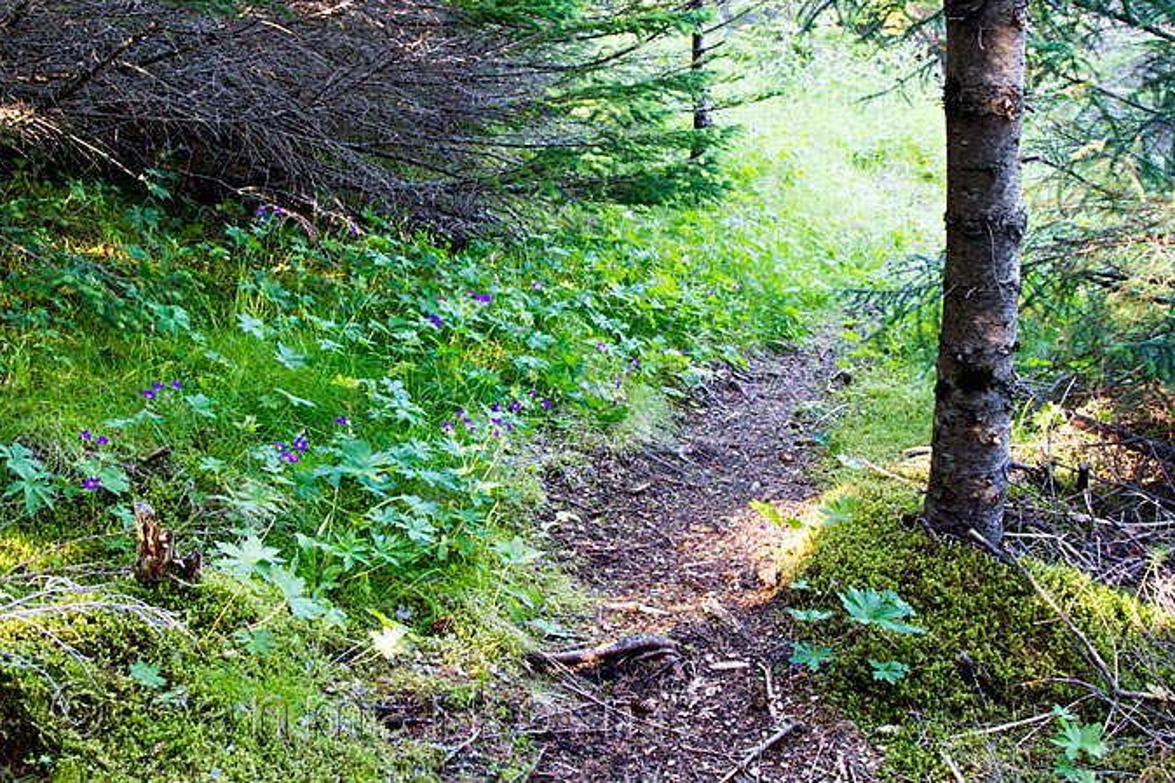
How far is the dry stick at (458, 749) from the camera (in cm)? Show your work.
Edges: (441, 763), (480, 732)
Real span ≈ 14.8 cm
Span in the image = sqrt((480 - 441)^2 + (763 - 732)^2) = 50 px
Focal length ≈ 890 px
Depth = focal length * real span / span in the image = 890 * 14.8 / 50 = 263.4 cm
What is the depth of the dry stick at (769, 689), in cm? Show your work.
Edges: (763, 664), (776, 720)
Real span ≈ 20.3 cm
Span in the image = sqrt((776 - 763)^2 + (720 - 664)^2) = 57 px
Depth = focal length * real span / span in the image = 890 * 20.3 / 57 = 317.0 cm
